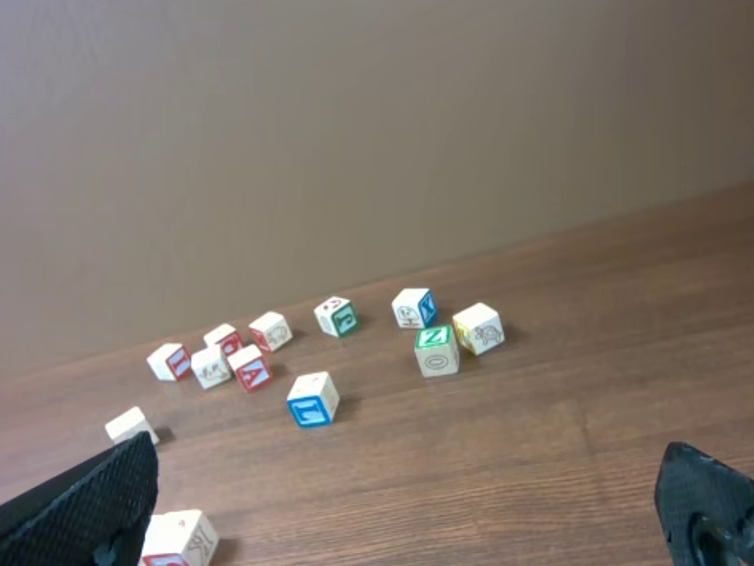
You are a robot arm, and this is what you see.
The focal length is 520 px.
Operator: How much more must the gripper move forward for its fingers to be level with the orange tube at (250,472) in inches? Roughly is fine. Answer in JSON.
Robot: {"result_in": null}
Operator: Give the pixel coordinates of a blue-lettered cube. Answer in JSON.
Robot: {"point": [311, 400]}
